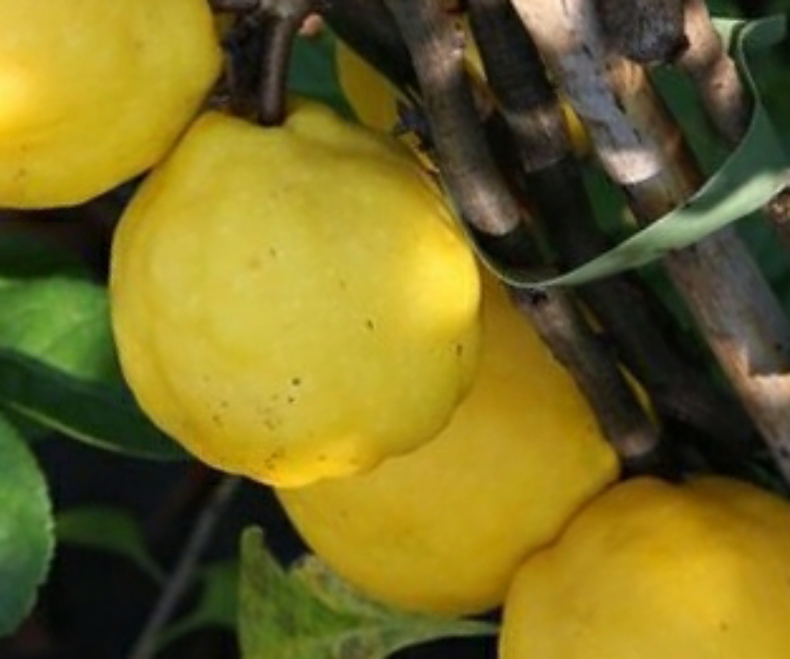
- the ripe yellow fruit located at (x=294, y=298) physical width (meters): 0.052
